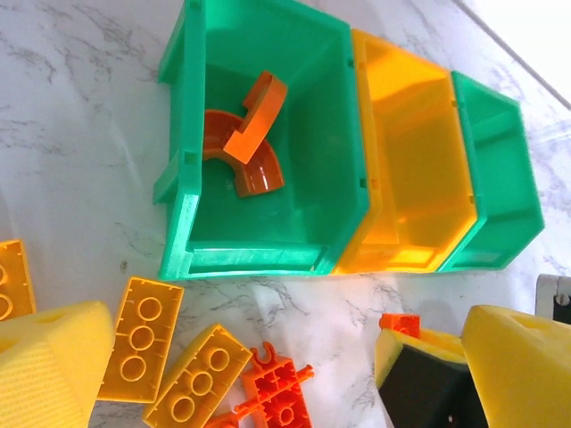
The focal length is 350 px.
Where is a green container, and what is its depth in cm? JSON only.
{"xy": [294, 229], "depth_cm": 27.9}
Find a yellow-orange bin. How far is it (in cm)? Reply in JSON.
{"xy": [421, 213], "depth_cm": 32.2}
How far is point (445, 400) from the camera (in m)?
0.177
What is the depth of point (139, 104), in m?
0.241
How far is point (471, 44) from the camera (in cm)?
52.2
